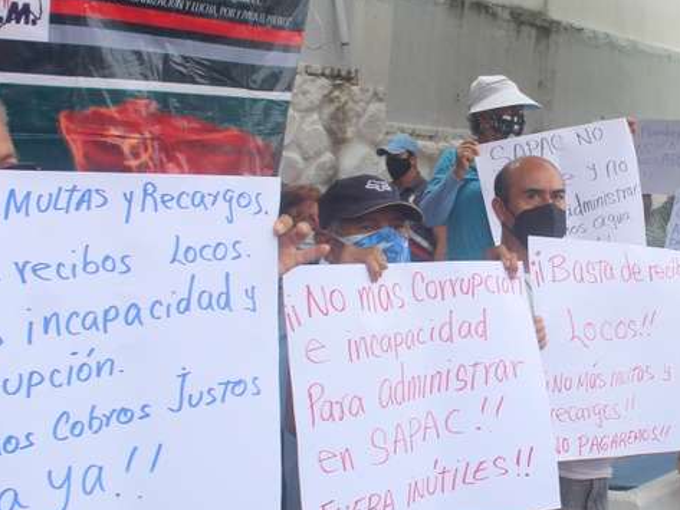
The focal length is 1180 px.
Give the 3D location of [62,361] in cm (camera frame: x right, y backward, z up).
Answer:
(-51, -232, -20)

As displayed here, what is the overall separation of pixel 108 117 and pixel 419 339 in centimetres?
152

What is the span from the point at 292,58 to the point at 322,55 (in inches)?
141

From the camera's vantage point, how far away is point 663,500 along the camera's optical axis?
477 cm

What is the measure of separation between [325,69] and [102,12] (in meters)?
4.14

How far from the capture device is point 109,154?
13.1ft

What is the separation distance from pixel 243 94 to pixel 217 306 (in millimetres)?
1832

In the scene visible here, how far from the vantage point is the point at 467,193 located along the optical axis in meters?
4.90

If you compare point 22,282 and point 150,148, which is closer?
point 22,282

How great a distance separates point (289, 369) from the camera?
9.12 ft

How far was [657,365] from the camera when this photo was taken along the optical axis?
3715 mm

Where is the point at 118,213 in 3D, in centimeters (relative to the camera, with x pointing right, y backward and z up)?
(-43, -241, 8)

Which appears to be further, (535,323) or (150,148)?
(150,148)

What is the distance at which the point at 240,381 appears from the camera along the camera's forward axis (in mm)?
2543

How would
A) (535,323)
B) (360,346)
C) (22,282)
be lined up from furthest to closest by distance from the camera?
(535,323)
(360,346)
(22,282)

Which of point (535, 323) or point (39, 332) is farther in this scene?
point (535, 323)

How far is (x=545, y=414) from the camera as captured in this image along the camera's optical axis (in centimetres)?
318

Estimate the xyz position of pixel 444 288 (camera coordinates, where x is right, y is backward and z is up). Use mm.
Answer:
(270, -3032, -85)

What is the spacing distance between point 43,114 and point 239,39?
2.41 feet

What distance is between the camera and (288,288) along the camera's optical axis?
272cm

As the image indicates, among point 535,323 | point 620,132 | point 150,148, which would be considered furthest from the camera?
point 620,132

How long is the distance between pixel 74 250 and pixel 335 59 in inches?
231

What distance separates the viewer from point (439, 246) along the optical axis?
5.12 metres
